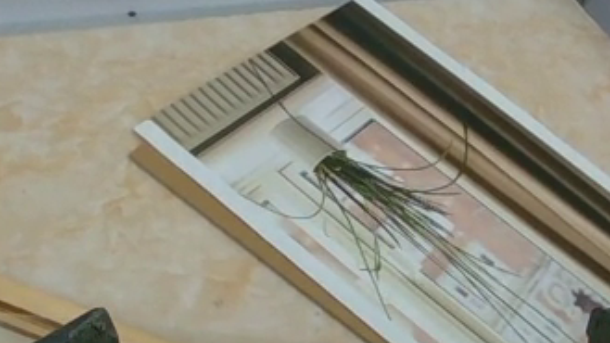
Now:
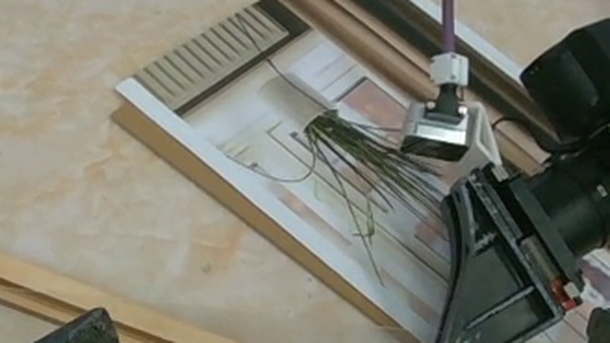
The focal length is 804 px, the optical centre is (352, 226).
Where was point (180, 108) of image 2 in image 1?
[196, 148]
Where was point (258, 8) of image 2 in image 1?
[270, 53]
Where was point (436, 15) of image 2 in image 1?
[441, 60]
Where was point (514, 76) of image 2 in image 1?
[515, 118]
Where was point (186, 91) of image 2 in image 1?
[201, 132]
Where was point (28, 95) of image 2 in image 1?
[51, 136]
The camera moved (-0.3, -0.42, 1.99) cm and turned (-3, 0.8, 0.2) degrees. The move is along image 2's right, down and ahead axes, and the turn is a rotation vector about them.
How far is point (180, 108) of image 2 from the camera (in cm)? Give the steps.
Same point in image 1: (196, 148)
Lens distortion: small
Without the rotation = (196, 148) rotated by (3, -0.8, -0.2) degrees = (183, 106)
Shift in x = 183 − 180 = 3 px, too small to triangulate
Depth by eye ≈ 55.6 cm
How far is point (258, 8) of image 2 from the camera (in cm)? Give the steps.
Same point in image 1: (270, 53)
Lens distortion: small
Without the rotation = (270, 53) rotated by (3, -0.8, -0.2) degrees = (257, 8)
Shift in x = 257 − 258 = -1 px, too small to triangulate
Depth by eye ≈ 64.2 cm
